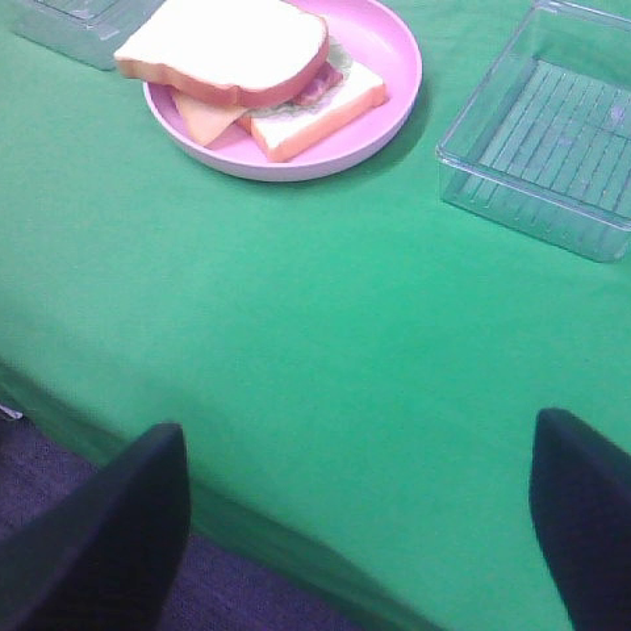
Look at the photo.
[request] How much more forward travel do the fingers need to be level with the green cloth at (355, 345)?
A. 79.3 centimetres
B. 14.5 centimetres
C. 45.0 centimetres
D. 25.5 centimetres
[reply] D.
[request] Relative to the gripper, how far over to the left or right is the green cloth?
[reply] right by 0.8 centimetres
